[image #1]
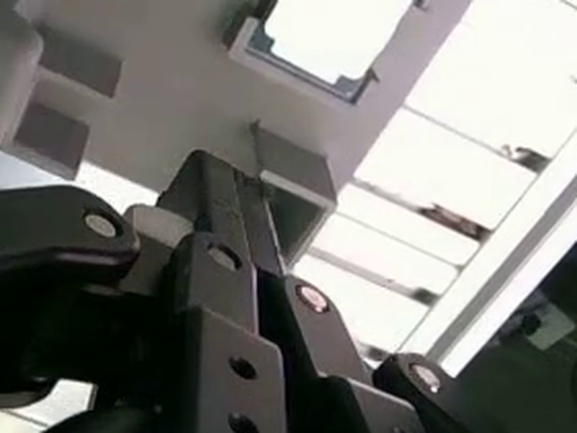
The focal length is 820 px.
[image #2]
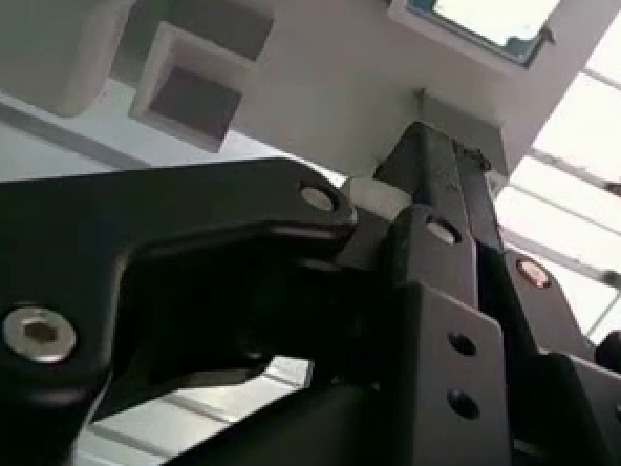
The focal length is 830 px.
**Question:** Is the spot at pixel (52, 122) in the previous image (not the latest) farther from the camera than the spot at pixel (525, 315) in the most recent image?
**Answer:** yes

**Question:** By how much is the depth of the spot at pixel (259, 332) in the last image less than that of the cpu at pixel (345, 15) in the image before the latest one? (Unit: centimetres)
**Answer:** 19.1

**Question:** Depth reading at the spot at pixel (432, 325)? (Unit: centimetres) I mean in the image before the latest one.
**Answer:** 40.7

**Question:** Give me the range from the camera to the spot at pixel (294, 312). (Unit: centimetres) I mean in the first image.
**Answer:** 12.0

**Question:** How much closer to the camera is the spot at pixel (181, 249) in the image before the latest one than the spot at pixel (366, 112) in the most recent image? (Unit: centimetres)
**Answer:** 19.5

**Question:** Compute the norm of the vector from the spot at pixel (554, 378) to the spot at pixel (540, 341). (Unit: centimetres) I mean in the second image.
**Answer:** 0.9

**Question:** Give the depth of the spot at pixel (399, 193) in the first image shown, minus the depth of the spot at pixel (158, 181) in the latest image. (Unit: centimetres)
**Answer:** 26.7

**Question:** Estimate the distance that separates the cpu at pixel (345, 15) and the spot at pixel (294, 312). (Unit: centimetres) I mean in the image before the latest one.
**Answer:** 20.4

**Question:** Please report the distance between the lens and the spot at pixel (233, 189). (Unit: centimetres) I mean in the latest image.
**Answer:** 10.6

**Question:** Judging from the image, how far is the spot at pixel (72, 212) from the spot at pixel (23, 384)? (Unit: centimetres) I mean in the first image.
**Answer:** 2.4

